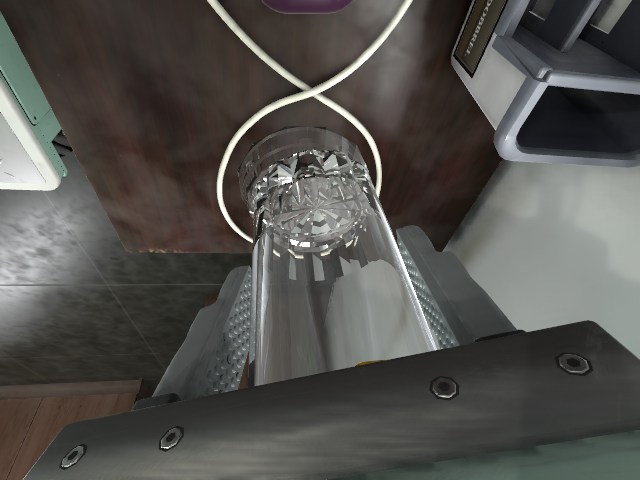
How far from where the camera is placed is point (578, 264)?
208 mm

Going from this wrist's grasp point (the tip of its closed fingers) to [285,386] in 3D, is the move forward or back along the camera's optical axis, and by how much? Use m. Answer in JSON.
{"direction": "back", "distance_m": 0.089}

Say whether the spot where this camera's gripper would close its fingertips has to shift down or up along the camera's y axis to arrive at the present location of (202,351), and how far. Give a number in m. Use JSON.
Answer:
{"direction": "down", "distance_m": 0.023}

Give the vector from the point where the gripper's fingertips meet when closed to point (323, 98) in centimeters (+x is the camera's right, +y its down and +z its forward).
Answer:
(-0.1, -10.2, 5.3)

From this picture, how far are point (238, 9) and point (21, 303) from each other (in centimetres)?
144.3

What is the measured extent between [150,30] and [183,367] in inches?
6.96

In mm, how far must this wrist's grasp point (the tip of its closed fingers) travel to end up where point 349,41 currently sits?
131

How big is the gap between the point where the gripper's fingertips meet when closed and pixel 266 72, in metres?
0.126

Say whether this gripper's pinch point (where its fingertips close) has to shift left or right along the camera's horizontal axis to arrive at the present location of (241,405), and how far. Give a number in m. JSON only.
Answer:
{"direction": "left", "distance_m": 0.018}

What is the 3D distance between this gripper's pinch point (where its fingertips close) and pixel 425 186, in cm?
16.2

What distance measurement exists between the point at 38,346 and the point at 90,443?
5.981 ft

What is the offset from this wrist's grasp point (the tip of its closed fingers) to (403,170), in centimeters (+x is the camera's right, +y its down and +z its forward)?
(6.5, -6.8, 10.8)

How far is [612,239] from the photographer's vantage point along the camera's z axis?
0.615 feet

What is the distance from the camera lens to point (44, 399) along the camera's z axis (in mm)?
1636

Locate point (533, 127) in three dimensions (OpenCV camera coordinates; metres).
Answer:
(0.109, -0.057, 0.164)

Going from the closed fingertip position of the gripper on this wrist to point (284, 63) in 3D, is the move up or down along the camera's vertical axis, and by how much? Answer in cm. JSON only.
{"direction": "up", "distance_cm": 11.7}

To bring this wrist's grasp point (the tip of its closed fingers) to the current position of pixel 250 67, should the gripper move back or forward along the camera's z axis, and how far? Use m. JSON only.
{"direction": "forward", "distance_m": 0.039}

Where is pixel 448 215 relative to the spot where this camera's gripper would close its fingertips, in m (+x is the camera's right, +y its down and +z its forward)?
(0.120, -0.035, 0.154)

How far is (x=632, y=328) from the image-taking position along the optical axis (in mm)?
176

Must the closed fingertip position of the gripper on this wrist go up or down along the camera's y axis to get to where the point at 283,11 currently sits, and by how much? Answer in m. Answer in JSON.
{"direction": "up", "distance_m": 0.116}
